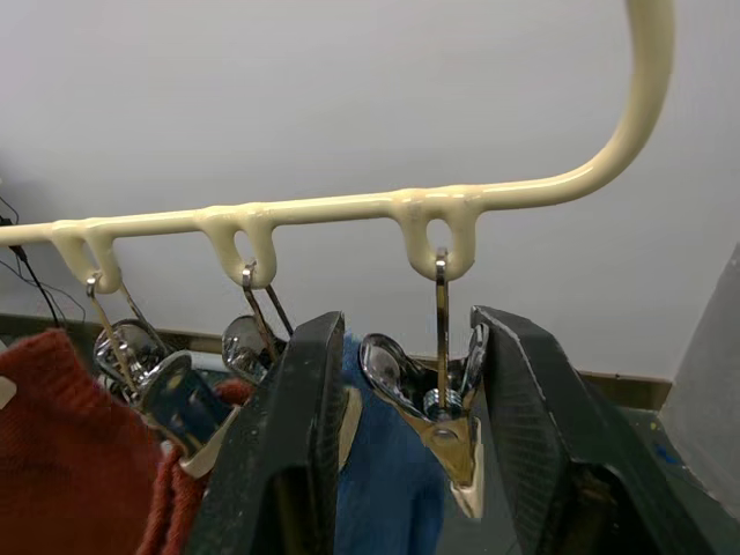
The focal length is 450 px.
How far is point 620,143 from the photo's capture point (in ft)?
0.28

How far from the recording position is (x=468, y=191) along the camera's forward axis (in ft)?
0.30

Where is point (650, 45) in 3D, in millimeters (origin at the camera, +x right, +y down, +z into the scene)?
(44, -37, 70)

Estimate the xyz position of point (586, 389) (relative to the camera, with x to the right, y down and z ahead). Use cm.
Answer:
(3.2, 1.7, 6.8)

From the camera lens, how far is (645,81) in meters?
0.07

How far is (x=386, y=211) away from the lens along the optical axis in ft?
0.32

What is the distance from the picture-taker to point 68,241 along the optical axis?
12.0 centimetres

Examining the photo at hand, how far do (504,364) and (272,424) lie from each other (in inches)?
1.73

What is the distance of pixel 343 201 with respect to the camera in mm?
107

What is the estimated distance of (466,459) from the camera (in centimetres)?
11.5

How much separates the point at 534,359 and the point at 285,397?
4.0cm

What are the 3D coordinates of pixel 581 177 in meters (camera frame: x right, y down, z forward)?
(0.042, -0.020, 0.091)

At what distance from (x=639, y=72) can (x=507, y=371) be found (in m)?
0.06

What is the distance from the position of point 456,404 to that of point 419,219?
40 mm

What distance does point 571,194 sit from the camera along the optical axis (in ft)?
0.31

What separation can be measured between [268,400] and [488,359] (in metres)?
0.05

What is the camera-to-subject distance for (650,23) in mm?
67
